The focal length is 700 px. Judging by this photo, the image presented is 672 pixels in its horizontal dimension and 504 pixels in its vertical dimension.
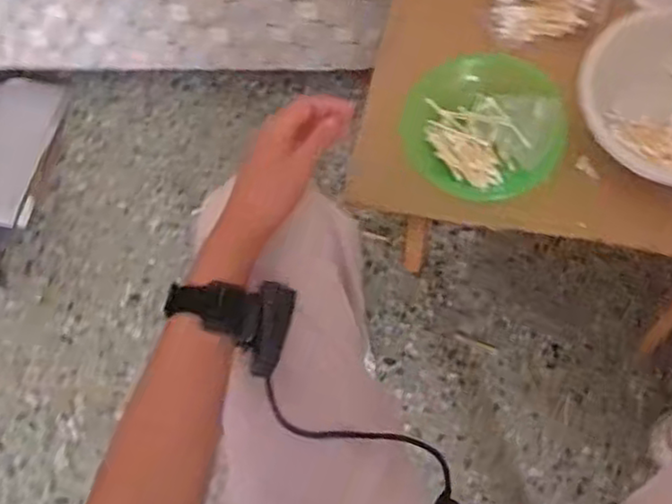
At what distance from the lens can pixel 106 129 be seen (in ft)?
4.427

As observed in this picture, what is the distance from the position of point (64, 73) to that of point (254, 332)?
107.2 cm

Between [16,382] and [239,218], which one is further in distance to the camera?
[16,382]

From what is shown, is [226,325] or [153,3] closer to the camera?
[226,325]

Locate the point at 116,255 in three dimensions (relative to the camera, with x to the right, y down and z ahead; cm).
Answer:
(-38.3, 0.6, 124.3)

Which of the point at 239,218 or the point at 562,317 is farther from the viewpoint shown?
the point at 562,317

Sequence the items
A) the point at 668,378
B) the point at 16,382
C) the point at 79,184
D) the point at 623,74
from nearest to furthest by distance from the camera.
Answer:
the point at 623,74, the point at 668,378, the point at 16,382, the point at 79,184

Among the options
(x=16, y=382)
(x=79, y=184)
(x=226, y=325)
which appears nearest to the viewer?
(x=226, y=325)

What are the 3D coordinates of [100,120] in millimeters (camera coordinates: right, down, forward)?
(-447, -250, 1356)

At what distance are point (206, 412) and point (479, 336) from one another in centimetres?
74.5

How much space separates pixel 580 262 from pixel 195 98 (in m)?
0.769

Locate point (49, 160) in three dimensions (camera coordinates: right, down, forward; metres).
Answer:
(-0.524, -0.169, 1.312)

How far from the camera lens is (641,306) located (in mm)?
1066

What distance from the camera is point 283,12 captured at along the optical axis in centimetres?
117.6

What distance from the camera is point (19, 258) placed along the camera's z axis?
1.233 meters

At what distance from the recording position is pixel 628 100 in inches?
29.56

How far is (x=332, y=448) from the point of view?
570 millimetres

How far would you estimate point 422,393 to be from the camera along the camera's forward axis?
108.1 cm

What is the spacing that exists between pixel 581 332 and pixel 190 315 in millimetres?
779

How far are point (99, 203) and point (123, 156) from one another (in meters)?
0.101

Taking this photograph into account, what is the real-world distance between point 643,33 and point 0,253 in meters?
1.064

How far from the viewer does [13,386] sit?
1.131m

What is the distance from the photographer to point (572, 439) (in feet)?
3.325
